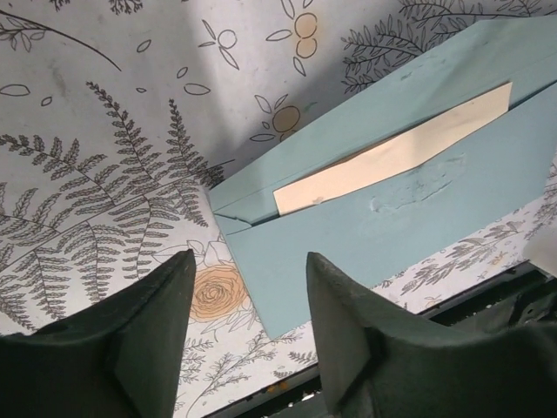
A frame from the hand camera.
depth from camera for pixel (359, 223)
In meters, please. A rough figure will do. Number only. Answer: 0.22
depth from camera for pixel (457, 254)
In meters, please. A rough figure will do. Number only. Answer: 0.28
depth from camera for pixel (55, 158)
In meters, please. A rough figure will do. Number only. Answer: 0.13
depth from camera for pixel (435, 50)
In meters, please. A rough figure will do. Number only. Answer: 0.17
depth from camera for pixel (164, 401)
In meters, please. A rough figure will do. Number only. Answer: 0.10
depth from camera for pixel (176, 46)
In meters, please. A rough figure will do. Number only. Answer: 0.13
